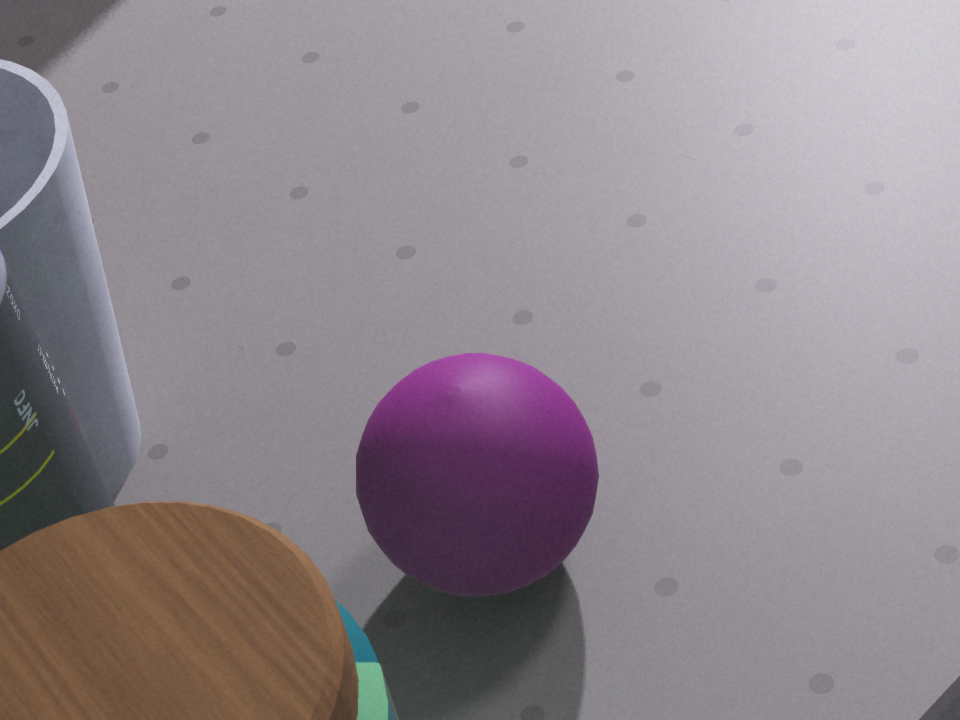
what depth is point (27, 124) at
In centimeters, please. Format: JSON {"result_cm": 54.6}
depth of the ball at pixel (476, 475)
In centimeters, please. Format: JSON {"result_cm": 48.9}
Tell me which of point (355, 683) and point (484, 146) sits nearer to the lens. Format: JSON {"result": "point (355, 683)"}
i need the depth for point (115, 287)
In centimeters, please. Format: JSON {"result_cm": 63.2}
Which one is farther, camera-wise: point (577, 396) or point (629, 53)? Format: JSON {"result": "point (629, 53)"}
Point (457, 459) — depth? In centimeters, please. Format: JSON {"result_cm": 48.9}
